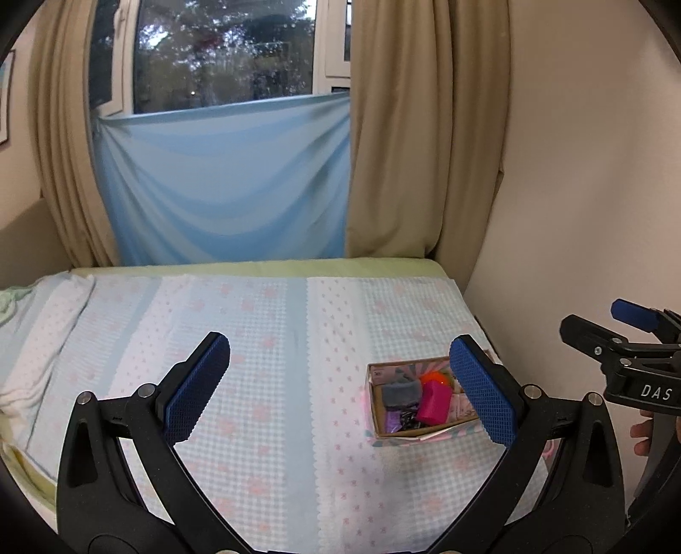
Quick one: depth of pixel [278, 370] (millimeters)? Tell me briefly.
Answer: 620 mm from the camera.
Pixel [495, 208]: less than 370 mm from camera?
Answer: no
Which object lies further away from the lens, pixel [250, 154] or pixel [224, 321]? Answer in a sentence.
Answer: Pixel [250, 154] is deeper.
Distance between pixel [495, 208] and pixel [224, 321] please
Give it in millimeters. Tell me briefly.
Answer: Close to 1016 mm.
Could you check which is nearer to the camera, pixel [470, 358] or pixel [271, 344]? Tell me briefly.
Answer: Closer: pixel [470, 358]
